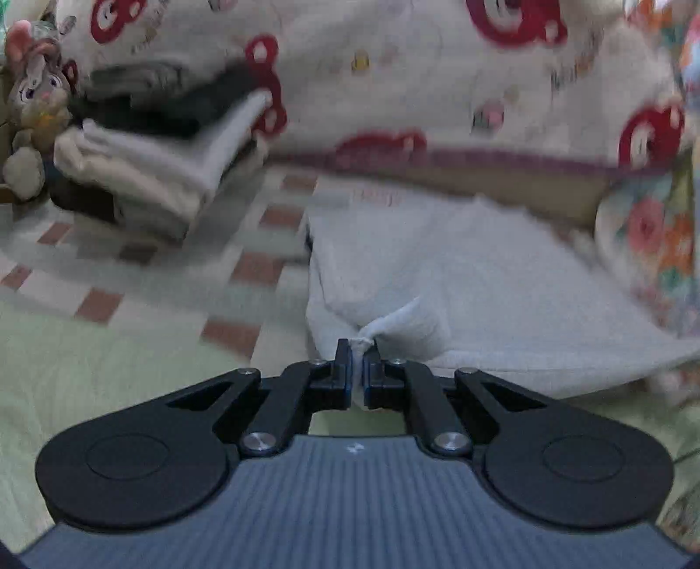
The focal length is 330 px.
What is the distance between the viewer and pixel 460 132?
1.976ft

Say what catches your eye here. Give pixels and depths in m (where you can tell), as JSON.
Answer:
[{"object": "bear-print quilt", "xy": [393, 79], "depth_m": 0.556}, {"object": "plush toy", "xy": [34, 101]}, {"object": "white garment", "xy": [481, 272], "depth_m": 0.483}, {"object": "checked mat", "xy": [253, 267], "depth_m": 0.449}]

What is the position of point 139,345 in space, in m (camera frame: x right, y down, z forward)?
(-0.246, 0.084, 0.312)

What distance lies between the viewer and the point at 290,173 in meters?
0.68

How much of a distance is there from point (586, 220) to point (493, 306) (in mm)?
512

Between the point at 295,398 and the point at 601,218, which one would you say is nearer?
the point at 295,398

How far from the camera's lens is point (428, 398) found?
7.8 centimetres

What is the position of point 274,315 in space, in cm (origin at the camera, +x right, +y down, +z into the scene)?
(-9.5, 5.2, 39.0)

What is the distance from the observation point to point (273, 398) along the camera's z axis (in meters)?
0.08

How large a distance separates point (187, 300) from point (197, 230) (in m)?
0.15

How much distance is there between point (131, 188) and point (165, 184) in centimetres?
4.8

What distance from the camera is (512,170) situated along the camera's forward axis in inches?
24.74

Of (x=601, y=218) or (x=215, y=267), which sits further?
(x=601, y=218)

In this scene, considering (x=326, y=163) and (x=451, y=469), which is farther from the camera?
(x=326, y=163)

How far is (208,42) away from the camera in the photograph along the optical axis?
49.3 centimetres

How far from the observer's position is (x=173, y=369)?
0.988ft

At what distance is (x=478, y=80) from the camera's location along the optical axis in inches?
20.62

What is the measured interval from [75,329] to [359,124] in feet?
2.05
